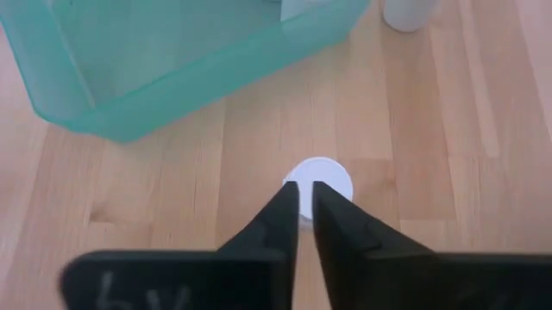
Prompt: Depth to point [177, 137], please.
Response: 0.227 meters

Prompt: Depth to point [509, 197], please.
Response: 0.226 meters

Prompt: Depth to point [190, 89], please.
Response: 0.199 meters

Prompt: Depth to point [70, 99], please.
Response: 0.202 meters

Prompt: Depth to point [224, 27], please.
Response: 0.257 meters

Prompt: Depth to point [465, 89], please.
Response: 0.254 meters

